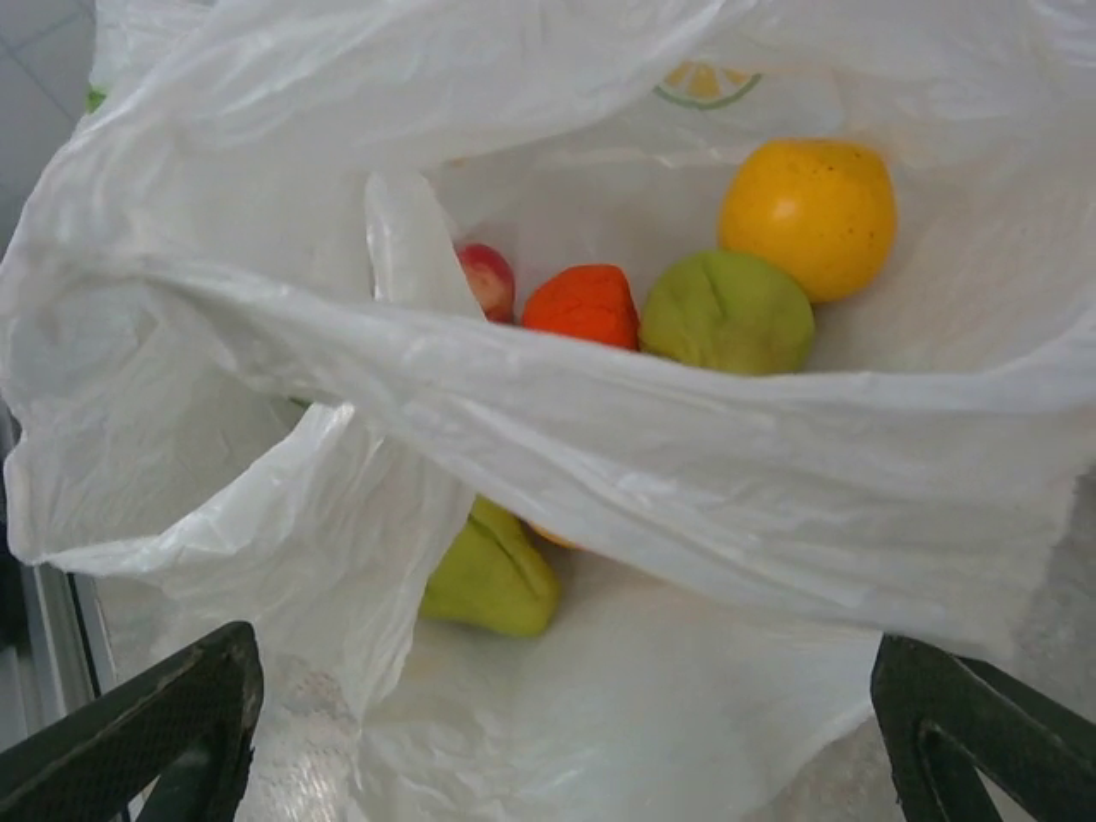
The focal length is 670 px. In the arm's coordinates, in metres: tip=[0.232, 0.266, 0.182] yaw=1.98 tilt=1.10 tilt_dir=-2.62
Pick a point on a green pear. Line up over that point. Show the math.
Green pear: pixel (494, 574)
Spot straight below the gripper: (675, 796)
Error right in the image ≈ -0.060 m
Error up in the image ≈ 0.075 m
Image right, in the arm's axes = (cos(yaw), sin(yaw)) = (cos(1.98), sin(1.98)) = (-0.398, 0.917)
Image up, in the arm's axes = (-sin(yaw), cos(yaw)) = (-0.917, -0.398)
Move = error right · image right + error up · image up = -0.060 · (-0.398, 0.917) + 0.075 · (-0.917, -0.398) = (-0.045, -0.085) m
New position = tip + move = (0.232, 0.266) + (-0.045, -0.085) = (0.187, 0.181) m
Length of the move = √((-0.045)² + (-0.085)²) = 0.096 m
Already lined up (within 0.02 m)? 0.096 ≥ 0.02, so no
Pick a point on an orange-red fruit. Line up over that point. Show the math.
Orange-red fruit: pixel (583, 305)
Spot straight below the gripper: (675, 796)
Error right in the image ≈ -0.017 m
Error up in the image ≈ 0.183 m
Image right, in the arm's axes = (cos(yaw), sin(yaw)) = (cos(1.98), sin(1.98)) = (-0.398, 0.917)
Image up, in the arm's axes = (-sin(yaw), cos(yaw)) = (-0.917, -0.398)
Move = error right · image right + error up · image up = -0.017 · (-0.398, 0.917) + 0.183 · (-0.917, -0.398) = (-0.161, -0.088) m
New position = tip + move = (0.232, 0.266) + (-0.161, -0.088) = (0.071, 0.178) m
Length of the move = √((-0.161)² + (-0.088)²) = 0.183 m
Already lined up (within 0.02 m)? 0.183 ≥ 0.02, so no
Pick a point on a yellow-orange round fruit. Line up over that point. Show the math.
Yellow-orange round fruit: pixel (809, 216)
Spot straight below the gripper: (675, 796)
Error right in the image ≈ 0.082 m
Error up in the image ≈ 0.200 m
Image right, in the arm's axes = (cos(yaw), sin(yaw)) = (cos(1.98), sin(1.98)) = (-0.398, 0.917)
Image up, in the arm's axes = (-sin(yaw), cos(yaw)) = (-0.917, -0.398)
Move = error right · image right + error up · image up = 0.082 · (-0.398, 0.917) + 0.200 · (-0.917, -0.398) = (-0.216, -0.004) m
New position = tip + move = (0.232, 0.266) + (-0.216, -0.004) = (0.016, 0.262) m
Length of the move = √((-0.216)² + (-0.004)²) = 0.216 m
Already lined up (within 0.02 m)? 0.216 ≥ 0.02, so no
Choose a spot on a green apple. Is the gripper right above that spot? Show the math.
Green apple: pixel (726, 314)
Spot straight below the gripper: (675, 796)
Error right in the image ≈ 0.042 m
Error up in the image ≈ 0.160 m
Image right, in the arm's axes = (cos(yaw), sin(yaw)) = (cos(1.98), sin(1.98)) = (-0.398, 0.917)
Image up, in the arm's axes = (-sin(yaw), cos(yaw)) = (-0.917, -0.398)
Move = error right · image right + error up · image up = 0.042 · (-0.398, 0.917) + 0.160 · (-0.917, -0.398) = (-0.163, -0.025) m
New position = tip + move = (0.232, 0.266) + (-0.163, -0.025) = (0.069, 0.241) m
Length of the move = √((-0.163)² + (-0.025)²) = 0.165 m
Lined up (within 0.02 m)? 0.165 ≥ 0.02, so no
